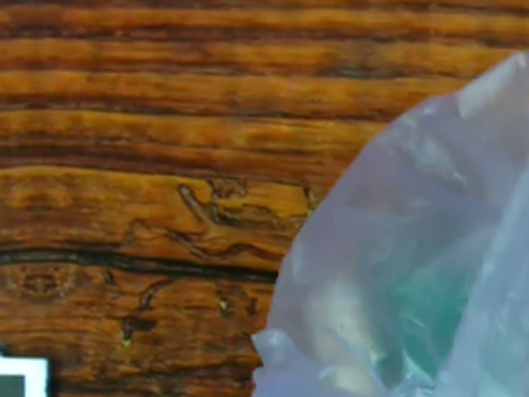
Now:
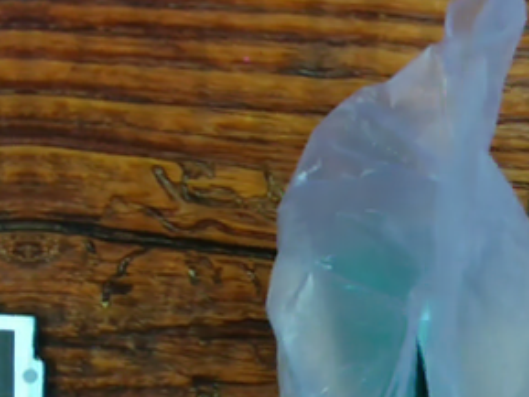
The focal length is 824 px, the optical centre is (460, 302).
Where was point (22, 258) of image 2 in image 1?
[34, 293]
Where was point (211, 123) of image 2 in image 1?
[242, 134]
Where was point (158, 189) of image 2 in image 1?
[184, 210]
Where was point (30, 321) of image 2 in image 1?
[42, 364]
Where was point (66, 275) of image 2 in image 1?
[83, 311]
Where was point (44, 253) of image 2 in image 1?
[58, 287]
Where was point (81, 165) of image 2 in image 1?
[98, 186]
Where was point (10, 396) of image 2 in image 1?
out of view
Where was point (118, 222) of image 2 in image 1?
[139, 249]
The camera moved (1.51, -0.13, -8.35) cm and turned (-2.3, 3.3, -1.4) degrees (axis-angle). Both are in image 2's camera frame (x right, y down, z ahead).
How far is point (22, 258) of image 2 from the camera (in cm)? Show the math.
Same point in image 1: (34, 293)
Lens distortion: small
Without the rotation = (34, 293) rotated by (2.3, -3.3, 1.4) degrees = (-28, 248)
Parallax in x = -28 - 22 = -50 px
Pixels from centre = -28 - 460 = -488 px
Depth = (focal length × move right - pixels from centre × move ahead) / parallax = (824 × 1.51 - (-488) × (-8.35)) / (-50) = (1244.24 - 4074.8) / (-50) = -2830.56 / (-50) = 56.6 cm
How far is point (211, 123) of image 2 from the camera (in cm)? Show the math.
Same point in image 1: (242, 134)
Lens distortion: small
Without the rotation = (242, 134) rotated by (2.3, -3.3, 1.4) degrees = (193, 90)
Parallax in y = 90 - 123 = -33 px
Pixels from centre = 90 - 302 = -212 px
Depth = (focal length × move down - pixels from centre × move ahead) / parallax = (824 × (-0.13) - (-212) × (-8.35)) / (-33) = (-107.12 - 1770.2) / (-33) = -1877.32 / (-33) = 56.9 cm
